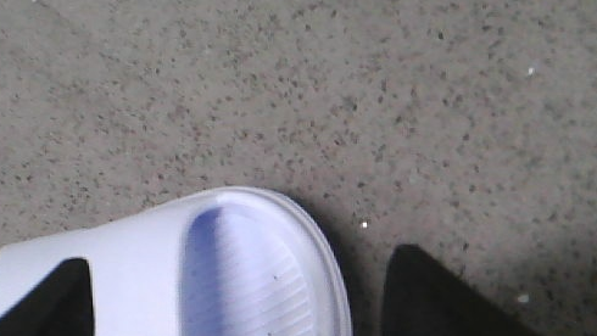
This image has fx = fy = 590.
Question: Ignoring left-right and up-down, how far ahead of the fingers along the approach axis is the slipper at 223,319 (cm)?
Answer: 7.4 cm.

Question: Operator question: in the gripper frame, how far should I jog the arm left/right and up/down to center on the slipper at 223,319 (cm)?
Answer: Left by 0.5 cm, then down by 6.3 cm.

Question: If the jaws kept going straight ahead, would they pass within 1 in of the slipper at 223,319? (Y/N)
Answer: N.

